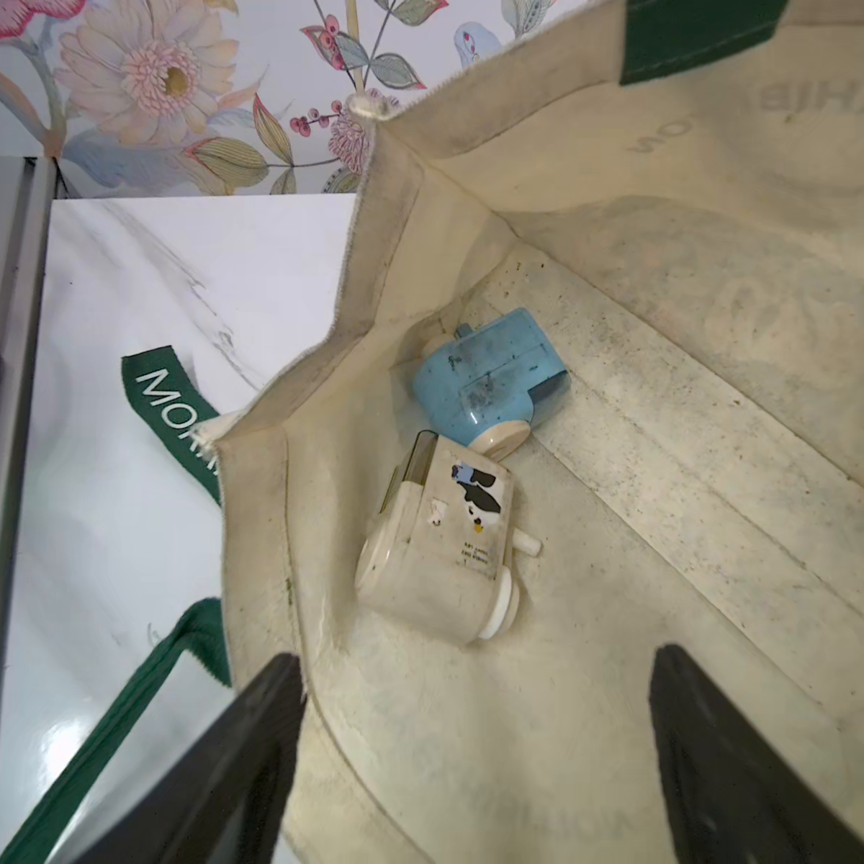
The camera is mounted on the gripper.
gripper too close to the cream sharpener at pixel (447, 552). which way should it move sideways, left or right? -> right
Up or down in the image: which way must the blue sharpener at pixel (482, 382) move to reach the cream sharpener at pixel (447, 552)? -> down
